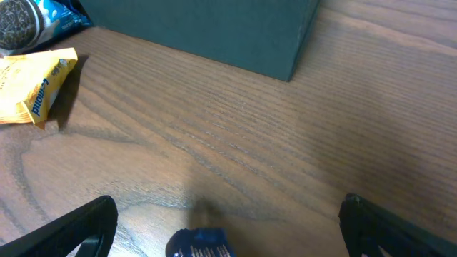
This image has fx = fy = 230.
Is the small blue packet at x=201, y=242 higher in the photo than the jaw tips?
No.
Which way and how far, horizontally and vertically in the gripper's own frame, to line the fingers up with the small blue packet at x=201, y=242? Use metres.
The in-plane displacement from the gripper axis to the small blue packet at x=201, y=242 amounts to 0.013 m to the left and 0.032 m down.
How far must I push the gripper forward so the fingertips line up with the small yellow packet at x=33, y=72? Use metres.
About 0.105 m.
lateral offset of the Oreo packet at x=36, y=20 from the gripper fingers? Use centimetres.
Best guess: 16.7 cm to the left.
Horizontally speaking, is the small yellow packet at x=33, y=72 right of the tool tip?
No.
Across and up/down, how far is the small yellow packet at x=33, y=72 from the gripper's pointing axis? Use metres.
The gripper should go 0.148 m to the left and 0.037 m up.
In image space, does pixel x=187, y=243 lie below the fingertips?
Yes.
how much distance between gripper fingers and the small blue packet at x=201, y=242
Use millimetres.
About 36 mm straight-line.
